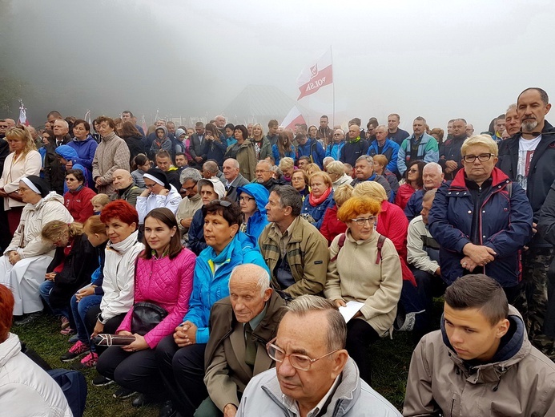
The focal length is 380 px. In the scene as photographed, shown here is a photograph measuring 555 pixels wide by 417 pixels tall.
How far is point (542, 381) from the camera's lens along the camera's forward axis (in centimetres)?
178

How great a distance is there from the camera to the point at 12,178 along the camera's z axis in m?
6.27

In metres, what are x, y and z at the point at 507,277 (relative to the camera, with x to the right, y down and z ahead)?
(1.95, 0.59, 3.21)

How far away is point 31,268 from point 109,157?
8.21ft

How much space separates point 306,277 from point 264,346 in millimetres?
1140

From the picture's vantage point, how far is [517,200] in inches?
125

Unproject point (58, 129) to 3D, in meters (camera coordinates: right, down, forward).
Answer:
(-4.28, -1.55, 7.42)

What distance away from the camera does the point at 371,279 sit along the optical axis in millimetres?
3494

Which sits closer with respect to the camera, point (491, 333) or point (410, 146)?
point (491, 333)

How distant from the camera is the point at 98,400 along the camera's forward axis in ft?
11.7

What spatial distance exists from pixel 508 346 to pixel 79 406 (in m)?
2.64

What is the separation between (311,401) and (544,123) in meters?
3.39

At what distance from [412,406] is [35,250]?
5.25 m

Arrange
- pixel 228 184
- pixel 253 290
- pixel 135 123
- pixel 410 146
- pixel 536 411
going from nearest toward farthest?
pixel 536 411, pixel 253 290, pixel 228 184, pixel 410 146, pixel 135 123

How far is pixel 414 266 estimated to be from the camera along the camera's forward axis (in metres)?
4.36

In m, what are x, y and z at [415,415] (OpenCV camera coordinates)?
(0.78, 1.17, 2.14)

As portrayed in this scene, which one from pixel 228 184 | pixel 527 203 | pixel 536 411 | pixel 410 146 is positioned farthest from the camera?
pixel 410 146

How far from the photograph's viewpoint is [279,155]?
951cm

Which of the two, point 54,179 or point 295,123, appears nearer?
point 54,179

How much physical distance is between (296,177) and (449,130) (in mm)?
5105

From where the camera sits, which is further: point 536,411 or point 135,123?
point 135,123

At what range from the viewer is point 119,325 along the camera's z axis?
3660 mm

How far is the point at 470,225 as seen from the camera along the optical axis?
326 cm
